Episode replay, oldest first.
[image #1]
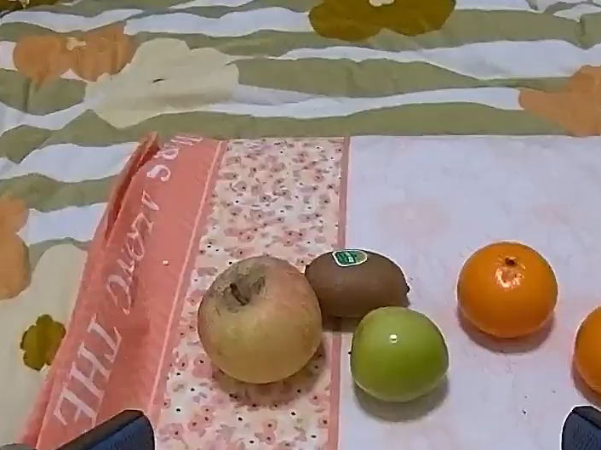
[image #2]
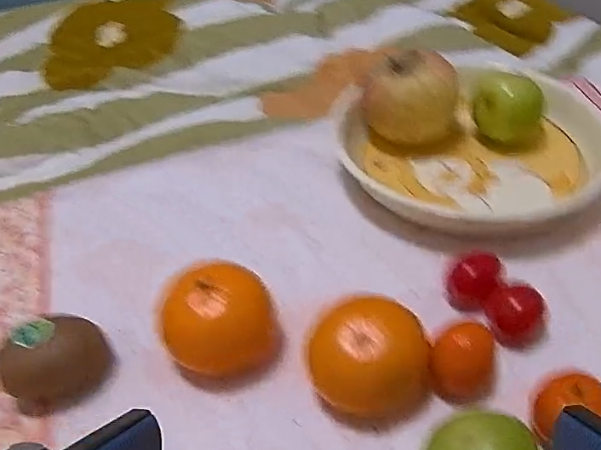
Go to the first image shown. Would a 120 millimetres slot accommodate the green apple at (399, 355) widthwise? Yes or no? Yes.
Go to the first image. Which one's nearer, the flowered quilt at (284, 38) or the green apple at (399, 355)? The green apple.
